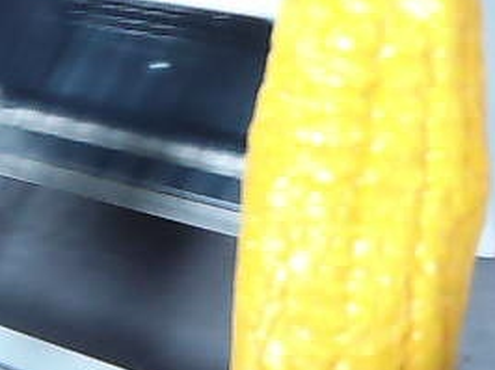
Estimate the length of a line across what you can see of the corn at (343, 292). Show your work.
Real size ≈ 3.1 cm
Endpoints: (235, 283), (465, 303)
Size in pixels = sqrt((465 - 235)^2 + (303 - 283)^2) = 231 px
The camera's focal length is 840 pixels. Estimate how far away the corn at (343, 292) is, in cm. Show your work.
Depth = focal length * real size / size in pixels = 840 * 3.1 / 231 = 11.3 cm
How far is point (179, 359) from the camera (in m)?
0.48
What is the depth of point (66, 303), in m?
0.52
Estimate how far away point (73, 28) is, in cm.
56.5
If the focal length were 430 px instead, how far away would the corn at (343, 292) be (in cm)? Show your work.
Depth = focal length * real size / size in pixels = 430 * 3.1 / 231 = 5.8 cm
